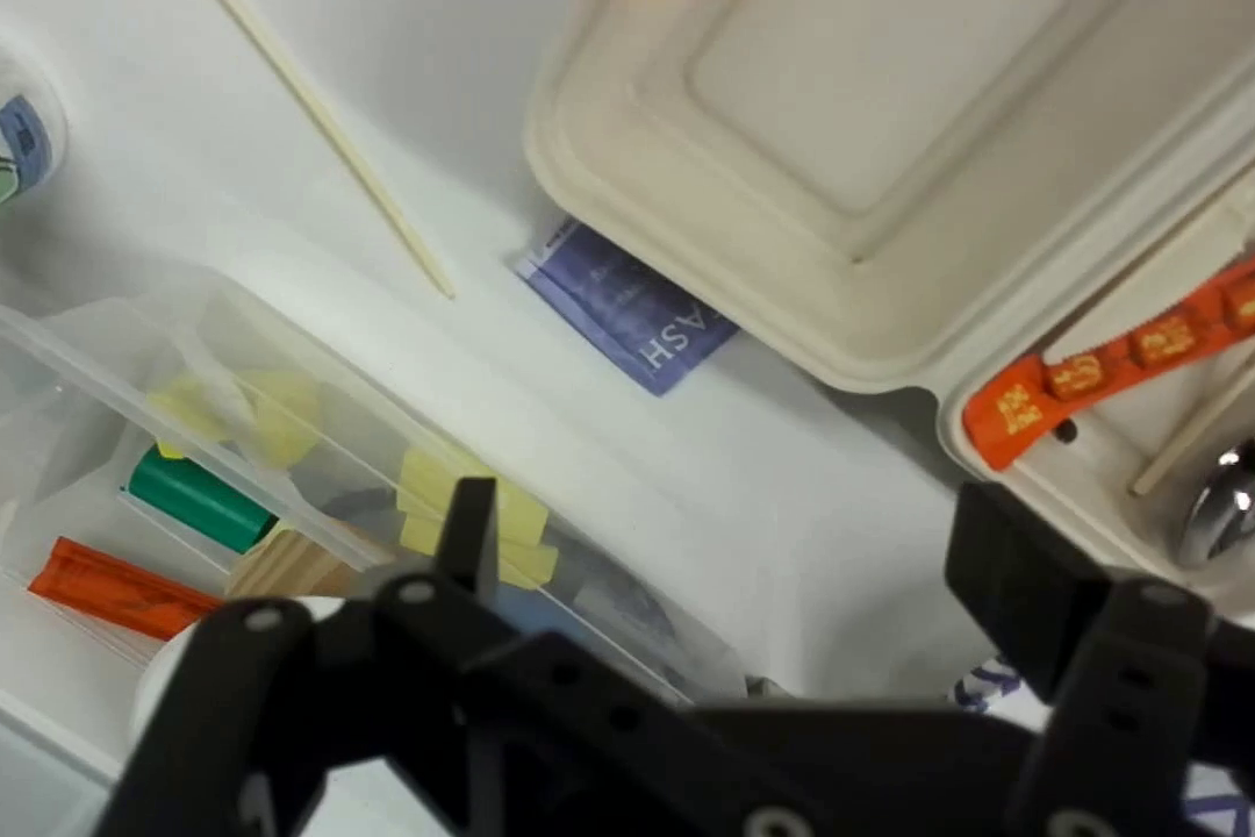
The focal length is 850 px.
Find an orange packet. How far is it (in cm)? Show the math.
Pixel: (86, 579)
Edge pixels: (113, 623), (135, 567)
Apparent size = √((135 - 113)² + (623 - 567)²) = 60 px
Actual size ≈ 2.7 cm
Depth = focal length · actual size / apparent size = 850 · 2.7 / 60 = 38.2 cm
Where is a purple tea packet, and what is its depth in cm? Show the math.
Pixel: (654, 329)
Edge pixels: (544, 244), (699, 363)
Apparent size = √((699 - 544)² + (363 - 244)²) = 195 px
Actual size ≈ 7.4 cm
Depth = focal length · actual size / apparent size = 850 · 7.4 / 195 = 32.3 cm
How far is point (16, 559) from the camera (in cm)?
37.7
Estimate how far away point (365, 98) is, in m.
0.30
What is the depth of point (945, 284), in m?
0.27
